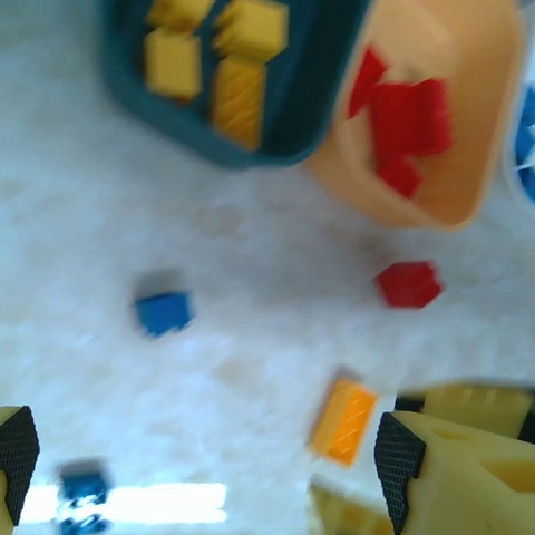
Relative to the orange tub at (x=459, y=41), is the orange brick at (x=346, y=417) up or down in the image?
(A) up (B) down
B
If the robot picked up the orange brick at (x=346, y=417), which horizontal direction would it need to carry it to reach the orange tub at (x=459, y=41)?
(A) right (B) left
A
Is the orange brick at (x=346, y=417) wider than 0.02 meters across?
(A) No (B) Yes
B
